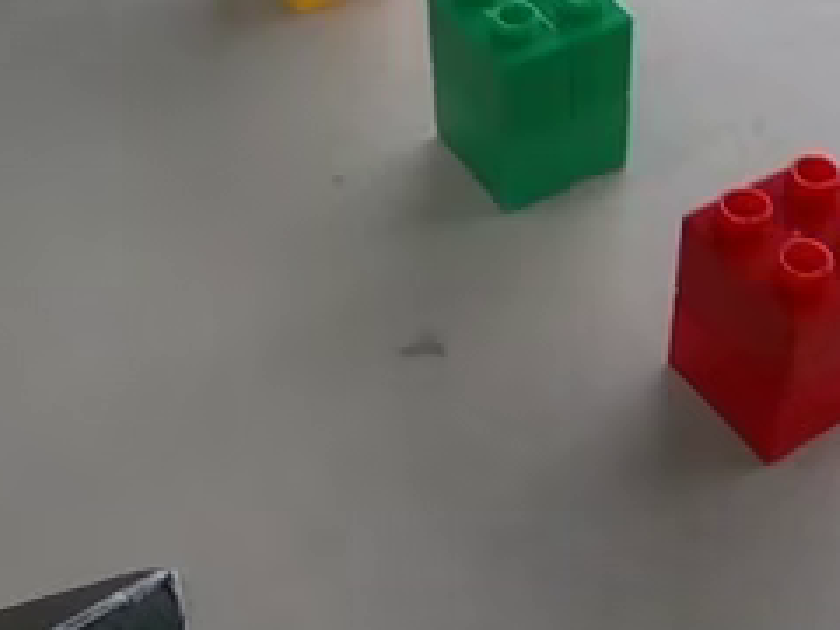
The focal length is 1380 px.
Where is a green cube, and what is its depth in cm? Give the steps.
Location: (526, 36)
Edge pixels: (437, 81), (629, 67)
Span in the image = √((629 - 437)² + (81 - 67)²) = 193 px
Physical span ≈ 3.9 cm
Distance = focal length · physical span / span in the image = 1380 · 3.9 / 193 = 27.9 cm
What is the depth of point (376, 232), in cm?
27.9
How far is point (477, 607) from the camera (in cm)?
22.2
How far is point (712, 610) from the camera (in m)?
0.221
